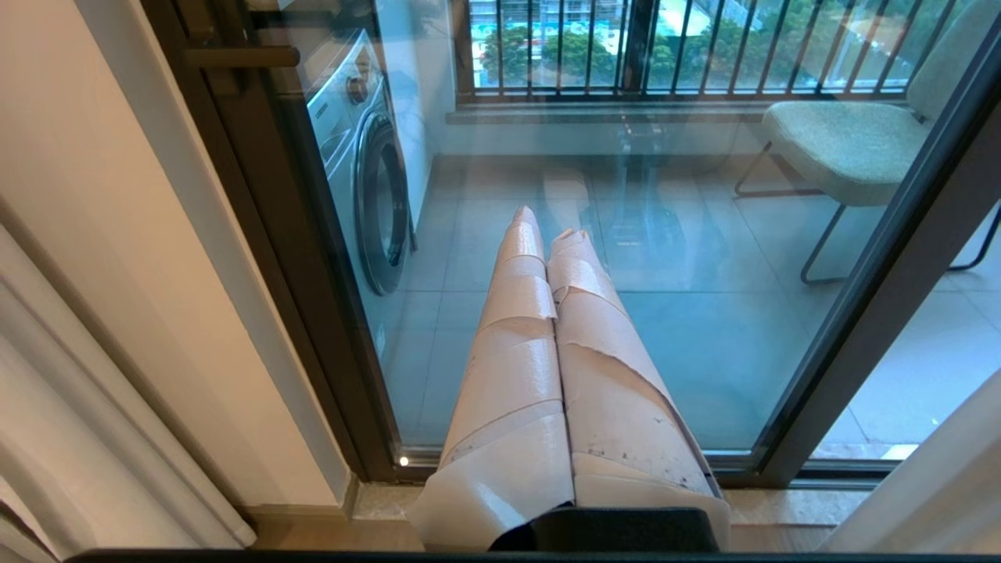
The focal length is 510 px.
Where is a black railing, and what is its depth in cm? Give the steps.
Position in the image: (543, 49)
Edges: (456, 51), (928, 51)
Size in the image = 928 - 456 = 472 px
Physical size ≈ 55.2 cm
Distance from the camera = focal length * physical size / size in the image = 510 * 55.2 / 472 = 59.6 cm
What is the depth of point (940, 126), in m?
0.611
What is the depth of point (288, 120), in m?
0.630
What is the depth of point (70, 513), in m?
0.778
